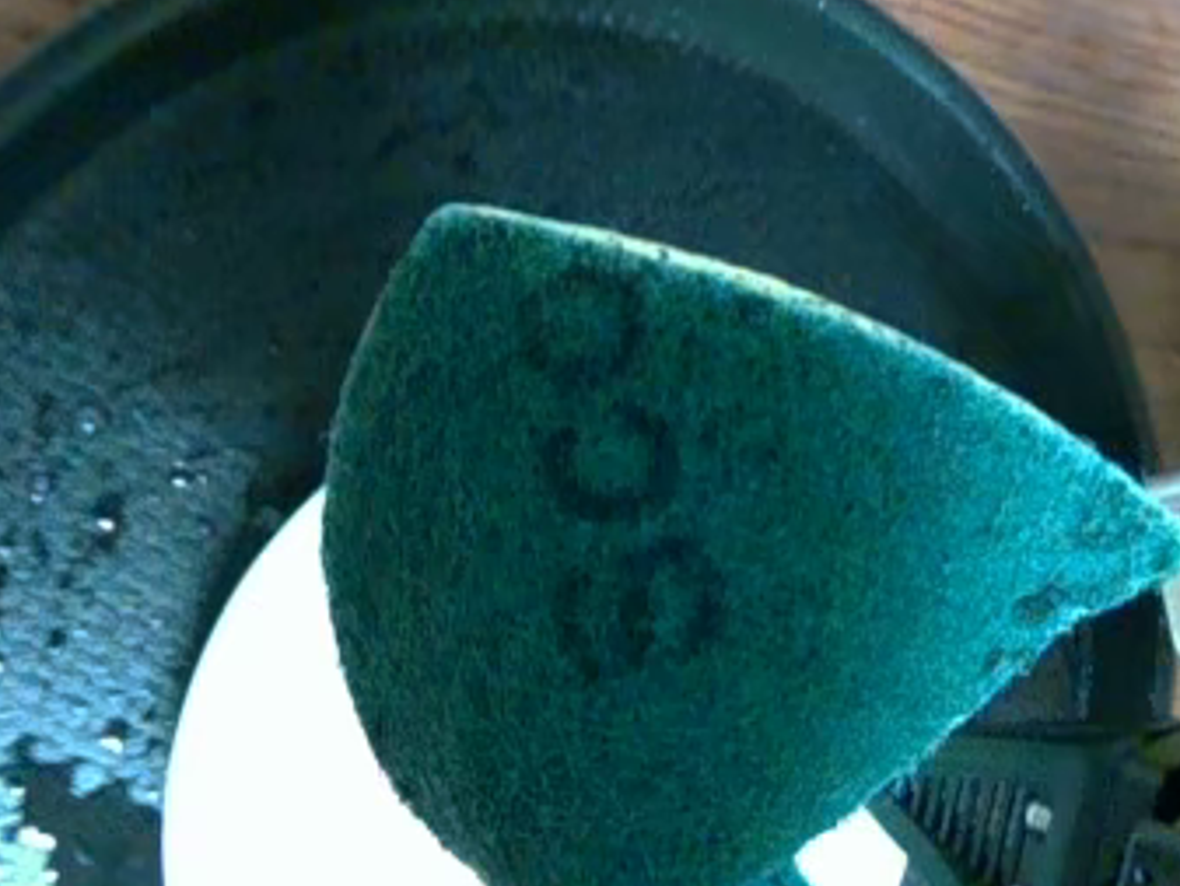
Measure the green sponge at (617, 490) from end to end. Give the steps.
True span ~ 5.1 cm
Opposite edges: (411, 249), (873, 790)
Span in pixels = sqrt((873 - 411)**2 + (790 - 249)**2) = 711 px
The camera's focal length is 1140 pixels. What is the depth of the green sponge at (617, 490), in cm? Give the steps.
Distance from the camera = focal length * true span / span in pixels = 1140 * 5.1 / 711 = 8.2 cm
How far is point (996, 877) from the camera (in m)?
0.25
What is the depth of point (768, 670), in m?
0.08
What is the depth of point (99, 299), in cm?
21.6
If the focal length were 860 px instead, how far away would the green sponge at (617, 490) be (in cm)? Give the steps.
Distance from the camera = focal length * true span / span in pixels = 860 * 5.1 / 711 = 6.2 cm
